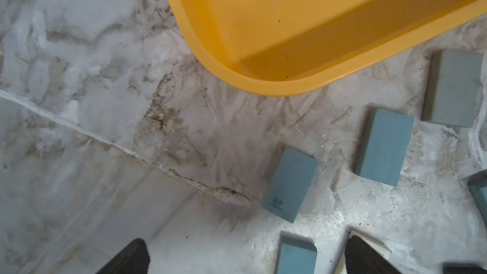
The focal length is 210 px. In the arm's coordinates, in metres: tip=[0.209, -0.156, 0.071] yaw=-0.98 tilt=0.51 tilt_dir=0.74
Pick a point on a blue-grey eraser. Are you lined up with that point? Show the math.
Blue-grey eraser: at (390, 126)
Where the gripper would land: (254, 204)
Error right in the image ≈ 0.090 m
Error up in the image ≈ 0.052 m
Image right, in the arm's axes = (cos(yaw), sin(yaw)) = (cos(-0.98), sin(-0.98)) = (0.557, -0.830)
Image up, in the arm's axes = (-sin(yaw), cos(yaw)) = (0.830, 0.557)
Move = error right × image right + error up × image up = 0.090 × (0.557, -0.830) + 0.052 × (0.830, 0.557) = (0.093, -0.046) m
Goal = tip + move = (0.209, -0.156) + (0.093, -0.046) = (0.302, -0.202) m
Length of the move = √(0.093² + (-0.046)²) = 0.104 m
Lined up (within 0.02 m)? 0.104 ≥ 0.02, so no
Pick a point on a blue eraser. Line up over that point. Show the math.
Blue eraser: at (297, 166)
Where the gripper would land: (254, 204)
Error right in the image ≈ 0.031 m
Error up in the image ≈ 0.026 m
Image right, in the arm's axes = (cos(yaw), sin(yaw)) = (cos(-0.98), sin(-0.98)) = (0.557, -0.830)
Image up, in the arm's axes = (-sin(yaw), cos(yaw)) = (0.830, 0.557)
Move = error right × image right + error up × image up = 0.031 × (0.557, -0.830) + 0.026 × (0.830, 0.557) = (0.039, -0.011) m
Goal = tip + move = (0.209, -0.156) + (0.039, -0.011) = (0.248, -0.167) m
Length of the move = √(0.039² + (-0.011)²) = 0.041 m
Lined up before moving (within 0.02 m)? 0.041 ≥ 0.02, so no
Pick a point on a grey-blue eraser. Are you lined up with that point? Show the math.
Grey-blue eraser: at (454, 79)
Where the gripper would land: (254, 204)
Error right in the image ≈ 0.128 m
Error up in the image ≈ 0.079 m
Image right, in the arm's axes = (cos(yaw), sin(yaw)) = (cos(-0.98), sin(-0.98)) = (0.557, -0.830)
Image up, in the arm's axes = (-sin(yaw), cos(yaw)) = (0.830, 0.557)
Move = error right × image right + error up × image up = 0.128 × (0.557, -0.830) + 0.079 × (0.830, 0.557) = (0.137, -0.062) m
Goal = tip + move = (0.209, -0.156) + (0.137, -0.062) = (0.346, -0.218) m
Length of the move = √(0.137² + (-0.062)²) = 0.150 m
Lined up (within 0.02 m)? 0.150 ≥ 0.02, so no
